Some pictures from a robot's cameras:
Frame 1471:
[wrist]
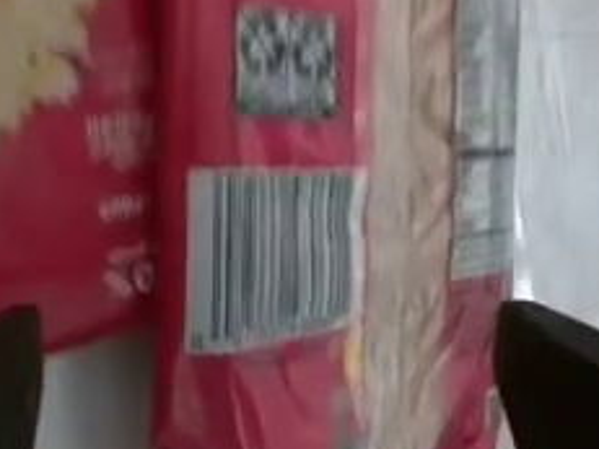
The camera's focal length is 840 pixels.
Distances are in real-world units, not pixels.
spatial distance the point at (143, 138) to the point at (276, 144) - 2 centimetres
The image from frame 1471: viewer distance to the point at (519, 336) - 10 centimetres
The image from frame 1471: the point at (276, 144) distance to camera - 12 centimetres
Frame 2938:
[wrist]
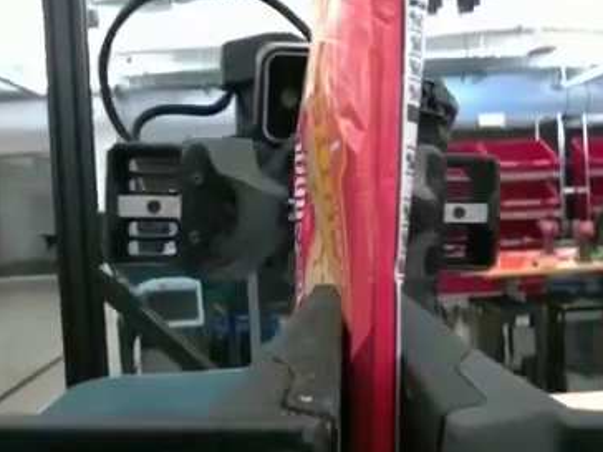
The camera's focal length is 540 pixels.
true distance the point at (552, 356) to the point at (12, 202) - 381 centimetres
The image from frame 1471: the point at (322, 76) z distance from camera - 12 centimetres
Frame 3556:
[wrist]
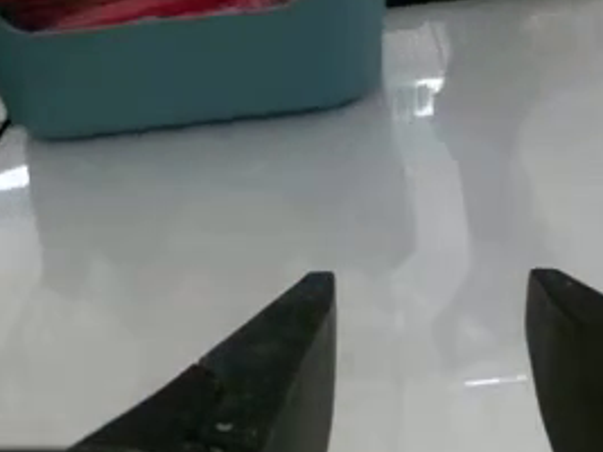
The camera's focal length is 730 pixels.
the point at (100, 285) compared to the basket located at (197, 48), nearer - the point at (100, 285)
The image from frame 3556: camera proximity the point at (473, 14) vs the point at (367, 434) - the point at (367, 434)
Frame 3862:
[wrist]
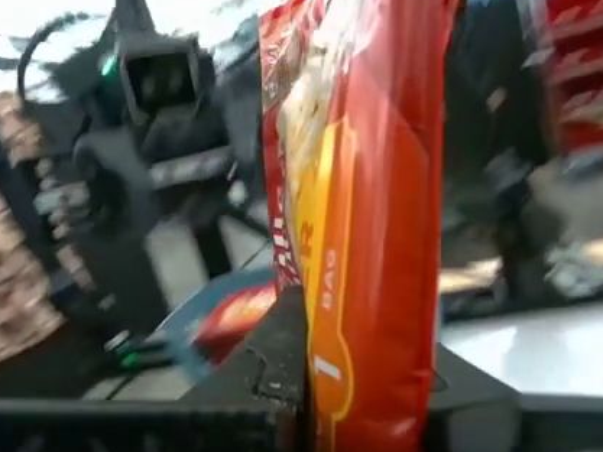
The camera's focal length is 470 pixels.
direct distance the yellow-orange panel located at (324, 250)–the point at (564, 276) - 53 centimetres
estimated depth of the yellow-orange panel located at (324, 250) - 7 centimetres
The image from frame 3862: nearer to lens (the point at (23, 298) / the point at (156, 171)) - the point at (156, 171)
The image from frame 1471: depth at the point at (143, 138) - 11 centimetres
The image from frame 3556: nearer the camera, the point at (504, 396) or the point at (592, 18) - the point at (504, 396)
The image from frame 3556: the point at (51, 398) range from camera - 29 centimetres
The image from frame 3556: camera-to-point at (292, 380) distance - 7 centimetres
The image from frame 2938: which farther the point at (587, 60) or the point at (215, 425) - the point at (587, 60)
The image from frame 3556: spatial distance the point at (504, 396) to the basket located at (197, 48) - 25 centimetres
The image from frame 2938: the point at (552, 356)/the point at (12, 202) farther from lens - the point at (12, 202)
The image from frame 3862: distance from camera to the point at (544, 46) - 334 centimetres
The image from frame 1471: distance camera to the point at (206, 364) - 11 centimetres
